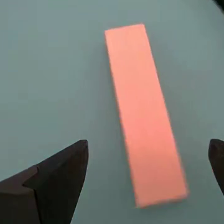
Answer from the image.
> Ignore everything else; how wide is the long salmon-pink bar at pixel (146, 112)?
3.1 cm
> Looking at this picture, how long is the long salmon-pink bar at pixel (146, 112)?
12.1 cm
> Where along the depth axis is the long salmon-pink bar at pixel (146, 112), counting from the camera?
13.0 cm
